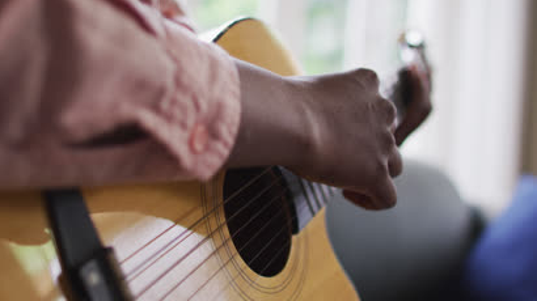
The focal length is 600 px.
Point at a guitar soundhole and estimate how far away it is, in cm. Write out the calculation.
Location: (258, 219)
Endpoints: (246, 169), (271, 275)
Size in the image = √((271 − 246)² + (275 − 169)²) = 109 px
Physical size ≈ 9.5 cm
Distance from the camera = focal length × physical size / size in the image = 600 × 9.5 / 109 = 52.3 cm
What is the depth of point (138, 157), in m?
0.33
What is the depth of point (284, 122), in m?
0.41
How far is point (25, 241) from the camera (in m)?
0.34
